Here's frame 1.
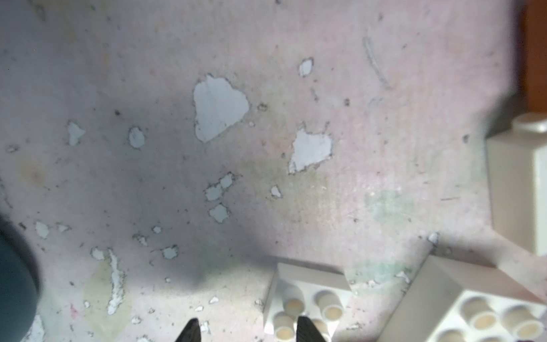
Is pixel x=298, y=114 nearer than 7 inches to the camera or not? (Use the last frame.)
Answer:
yes
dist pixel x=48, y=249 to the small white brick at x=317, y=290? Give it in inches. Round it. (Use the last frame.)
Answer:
about 5 inches
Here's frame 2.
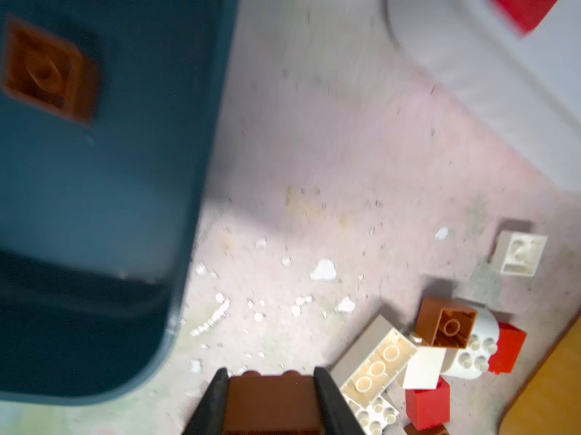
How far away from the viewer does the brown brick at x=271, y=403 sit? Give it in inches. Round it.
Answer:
about 3 inches
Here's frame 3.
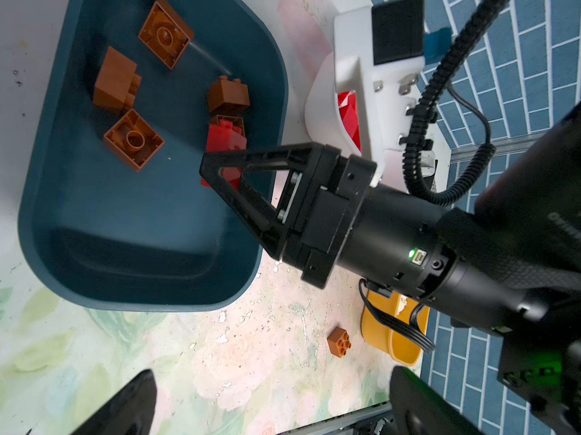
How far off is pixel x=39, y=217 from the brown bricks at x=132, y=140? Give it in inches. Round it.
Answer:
about 3 inches
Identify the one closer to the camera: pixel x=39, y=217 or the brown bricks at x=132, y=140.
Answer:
pixel x=39, y=217
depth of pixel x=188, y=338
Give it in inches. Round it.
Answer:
about 10 inches
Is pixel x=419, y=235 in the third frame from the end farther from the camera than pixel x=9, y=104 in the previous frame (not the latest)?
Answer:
no
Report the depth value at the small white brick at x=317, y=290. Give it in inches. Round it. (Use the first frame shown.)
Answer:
about 4 inches
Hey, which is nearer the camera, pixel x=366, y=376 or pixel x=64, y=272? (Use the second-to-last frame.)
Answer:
pixel x=64, y=272
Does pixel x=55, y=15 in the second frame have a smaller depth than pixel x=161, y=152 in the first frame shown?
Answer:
no
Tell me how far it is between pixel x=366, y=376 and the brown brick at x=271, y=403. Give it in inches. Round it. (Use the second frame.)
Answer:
about 6 inches
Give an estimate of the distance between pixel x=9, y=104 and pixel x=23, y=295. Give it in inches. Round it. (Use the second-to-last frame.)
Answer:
about 4 inches
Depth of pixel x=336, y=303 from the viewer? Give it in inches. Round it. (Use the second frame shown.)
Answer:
about 8 inches
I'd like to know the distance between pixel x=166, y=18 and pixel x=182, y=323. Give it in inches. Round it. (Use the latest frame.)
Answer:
about 10 inches
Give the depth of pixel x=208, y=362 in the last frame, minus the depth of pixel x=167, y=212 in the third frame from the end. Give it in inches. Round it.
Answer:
7 inches
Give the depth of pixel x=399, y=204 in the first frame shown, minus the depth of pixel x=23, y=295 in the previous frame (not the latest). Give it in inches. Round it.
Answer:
-2 inches
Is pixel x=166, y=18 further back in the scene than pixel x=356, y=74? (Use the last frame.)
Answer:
yes
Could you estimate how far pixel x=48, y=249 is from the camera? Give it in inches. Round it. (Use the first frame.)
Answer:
about 3 inches
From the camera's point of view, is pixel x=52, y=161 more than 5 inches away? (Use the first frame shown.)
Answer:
no
